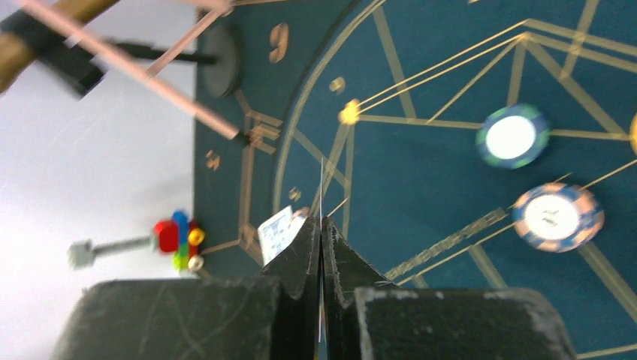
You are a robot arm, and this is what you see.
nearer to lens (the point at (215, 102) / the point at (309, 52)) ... The point at (309, 52).
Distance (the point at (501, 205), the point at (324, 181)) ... 19 centimetres.
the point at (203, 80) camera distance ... 59 centimetres.
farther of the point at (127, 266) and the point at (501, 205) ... The point at (127, 266).
